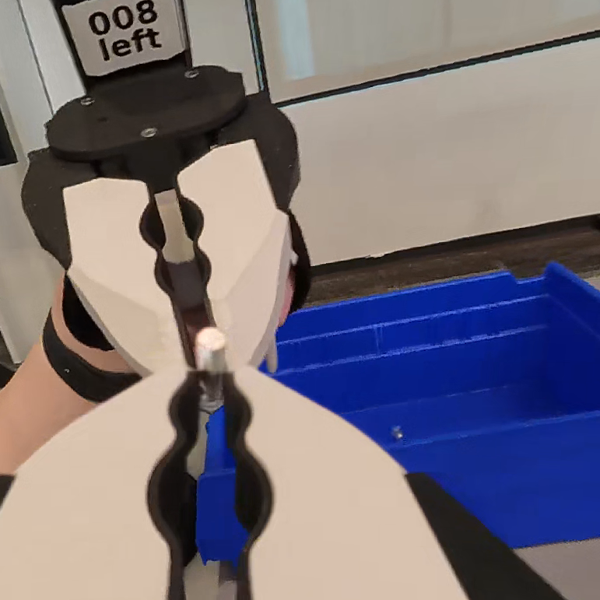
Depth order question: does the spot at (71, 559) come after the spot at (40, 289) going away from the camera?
no
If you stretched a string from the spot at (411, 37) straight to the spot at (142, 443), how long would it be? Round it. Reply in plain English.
I'd say 2.96m.
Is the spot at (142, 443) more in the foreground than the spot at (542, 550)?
yes
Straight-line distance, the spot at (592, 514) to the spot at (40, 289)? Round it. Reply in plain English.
I'd say 2.68m.
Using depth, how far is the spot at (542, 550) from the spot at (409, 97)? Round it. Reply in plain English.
My estimate is 2.66m.
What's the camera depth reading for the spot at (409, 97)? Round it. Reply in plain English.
Roughly 2.86m from the viewpoint.
